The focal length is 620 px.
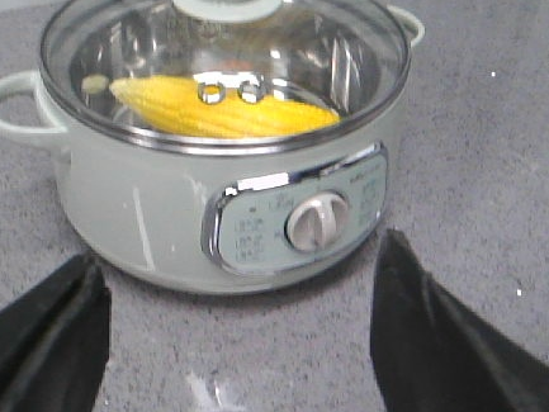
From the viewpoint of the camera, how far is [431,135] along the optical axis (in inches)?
21.88

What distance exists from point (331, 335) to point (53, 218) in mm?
223

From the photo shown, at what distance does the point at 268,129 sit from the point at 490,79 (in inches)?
12.83

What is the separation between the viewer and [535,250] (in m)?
0.459

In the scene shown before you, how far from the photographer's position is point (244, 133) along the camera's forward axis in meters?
0.408

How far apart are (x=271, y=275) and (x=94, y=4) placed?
0.737 ft

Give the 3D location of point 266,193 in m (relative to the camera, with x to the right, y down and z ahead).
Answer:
(-0.004, -0.007, 0.323)

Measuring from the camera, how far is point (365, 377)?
380 mm

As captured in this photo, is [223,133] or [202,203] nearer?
[202,203]

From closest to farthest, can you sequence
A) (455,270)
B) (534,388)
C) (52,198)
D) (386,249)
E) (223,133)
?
(534,388)
(386,249)
(223,133)
(455,270)
(52,198)

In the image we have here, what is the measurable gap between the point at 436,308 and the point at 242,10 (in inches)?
11.78

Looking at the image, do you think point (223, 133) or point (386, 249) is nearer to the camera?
point (386, 249)

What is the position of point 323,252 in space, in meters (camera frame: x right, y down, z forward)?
(0.029, 0.027, 0.369)

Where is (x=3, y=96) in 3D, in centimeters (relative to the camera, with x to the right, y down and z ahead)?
(-16.6, -6.7, 37.4)

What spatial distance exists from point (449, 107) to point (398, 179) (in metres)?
0.126

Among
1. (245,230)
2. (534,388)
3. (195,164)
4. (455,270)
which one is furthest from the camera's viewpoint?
(455,270)

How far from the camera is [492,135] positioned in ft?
1.834

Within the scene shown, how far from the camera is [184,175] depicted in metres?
0.323

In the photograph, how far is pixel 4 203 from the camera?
474 millimetres

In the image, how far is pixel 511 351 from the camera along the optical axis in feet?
0.279

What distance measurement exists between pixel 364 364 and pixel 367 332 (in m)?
0.023

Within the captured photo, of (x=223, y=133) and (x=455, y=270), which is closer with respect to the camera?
(x=223, y=133)

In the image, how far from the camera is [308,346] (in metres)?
0.392
